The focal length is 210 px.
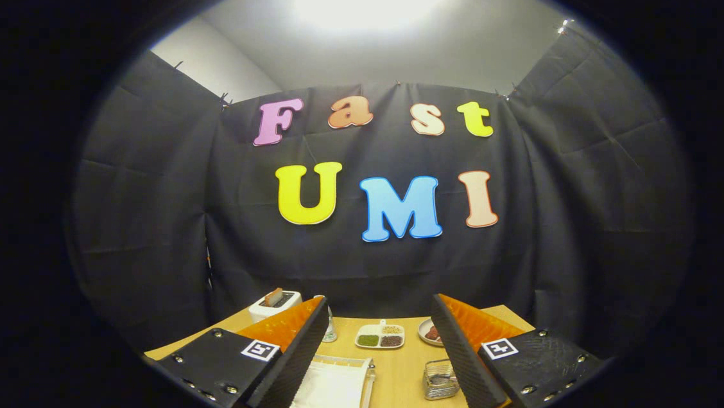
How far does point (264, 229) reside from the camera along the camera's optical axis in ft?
2.95

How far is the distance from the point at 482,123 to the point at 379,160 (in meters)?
0.67

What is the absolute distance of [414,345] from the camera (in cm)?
48.0

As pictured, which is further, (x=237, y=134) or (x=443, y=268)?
(x=237, y=134)

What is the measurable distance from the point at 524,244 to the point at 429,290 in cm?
55.5

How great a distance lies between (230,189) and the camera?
3.058 ft

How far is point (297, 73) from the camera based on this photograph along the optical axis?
1828 mm

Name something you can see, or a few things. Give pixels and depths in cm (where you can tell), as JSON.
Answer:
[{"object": "condiment tray", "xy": [380, 337], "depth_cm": 53.8}, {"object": "wire basket", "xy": [440, 380]}]

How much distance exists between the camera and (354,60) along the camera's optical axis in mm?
1663

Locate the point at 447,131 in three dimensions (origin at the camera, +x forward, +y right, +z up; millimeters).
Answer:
(965, 427, 438)

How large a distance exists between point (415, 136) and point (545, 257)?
0.96 metres

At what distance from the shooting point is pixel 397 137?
0.96 m

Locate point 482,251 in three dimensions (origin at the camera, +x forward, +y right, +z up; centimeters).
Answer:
(84.2, 56.1, -25.0)

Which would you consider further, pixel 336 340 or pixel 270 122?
pixel 270 122

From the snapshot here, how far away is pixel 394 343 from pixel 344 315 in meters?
0.39

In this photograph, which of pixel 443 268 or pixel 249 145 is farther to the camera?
pixel 249 145

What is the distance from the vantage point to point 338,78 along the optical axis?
76.17 inches

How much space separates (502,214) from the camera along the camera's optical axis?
85.9 cm
